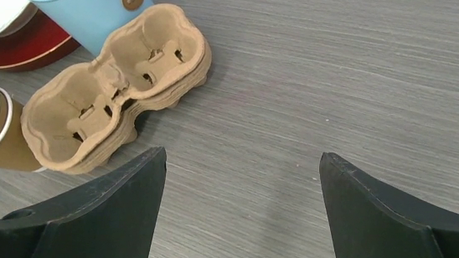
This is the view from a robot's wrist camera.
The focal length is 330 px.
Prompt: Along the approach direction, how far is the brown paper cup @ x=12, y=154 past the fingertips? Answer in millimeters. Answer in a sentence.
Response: Along the gripper's pointing direction, the brown paper cup @ x=12, y=154 lies ahead of the fingertips by 105 millimeters.

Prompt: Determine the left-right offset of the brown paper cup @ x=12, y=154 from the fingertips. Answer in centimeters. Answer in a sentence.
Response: The lateral offset of the brown paper cup @ x=12, y=154 from the gripper fingertips is 24 centimeters left.

